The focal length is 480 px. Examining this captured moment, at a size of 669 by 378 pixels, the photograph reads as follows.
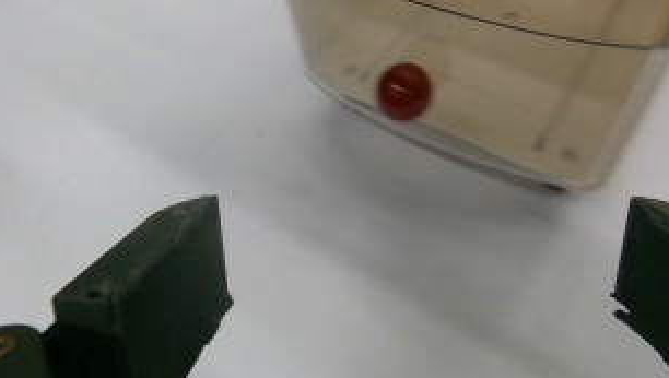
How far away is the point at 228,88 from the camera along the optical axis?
9.33 inches

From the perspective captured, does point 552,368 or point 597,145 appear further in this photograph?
point 597,145

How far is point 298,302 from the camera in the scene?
17.0cm

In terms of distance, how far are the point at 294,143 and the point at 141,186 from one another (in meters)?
0.068

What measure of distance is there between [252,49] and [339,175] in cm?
9.7

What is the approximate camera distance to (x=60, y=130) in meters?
0.239

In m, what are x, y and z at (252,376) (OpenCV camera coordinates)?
(-0.026, 0.062, 0.158)

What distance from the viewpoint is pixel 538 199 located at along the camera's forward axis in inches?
6.88

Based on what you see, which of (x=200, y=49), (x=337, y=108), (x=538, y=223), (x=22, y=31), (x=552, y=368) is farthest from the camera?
(x=22, y=31)

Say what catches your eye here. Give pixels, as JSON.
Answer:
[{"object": "red knob", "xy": [405, 90]}]

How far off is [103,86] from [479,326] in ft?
0.707

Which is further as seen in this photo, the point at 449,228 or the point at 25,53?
the point at 25,53

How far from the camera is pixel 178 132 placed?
22.6cm

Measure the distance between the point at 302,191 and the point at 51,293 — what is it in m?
0.102

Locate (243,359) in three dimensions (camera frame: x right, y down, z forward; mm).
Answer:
(-30, 57, 162)

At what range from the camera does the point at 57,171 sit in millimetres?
224

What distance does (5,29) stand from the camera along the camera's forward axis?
29.4cm

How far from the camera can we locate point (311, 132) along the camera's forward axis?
0.698 feet
